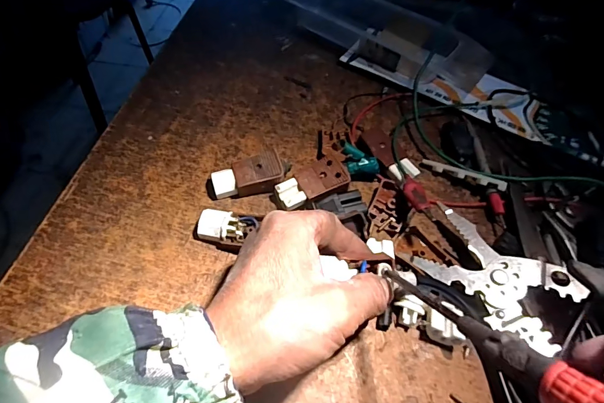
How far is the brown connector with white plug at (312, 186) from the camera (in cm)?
31.6
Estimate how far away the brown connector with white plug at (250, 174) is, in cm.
32.2
